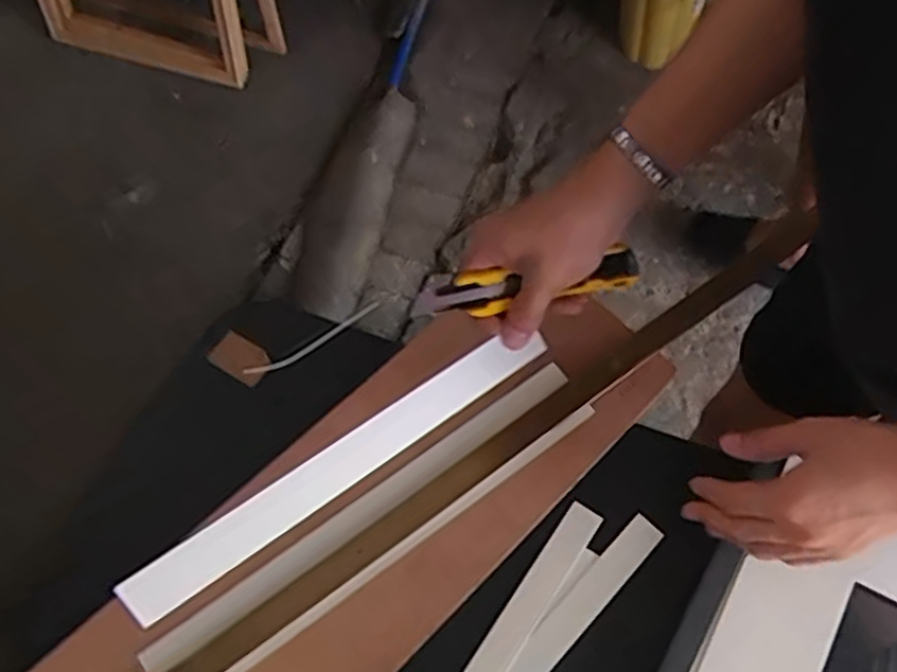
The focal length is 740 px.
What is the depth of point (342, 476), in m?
0.457
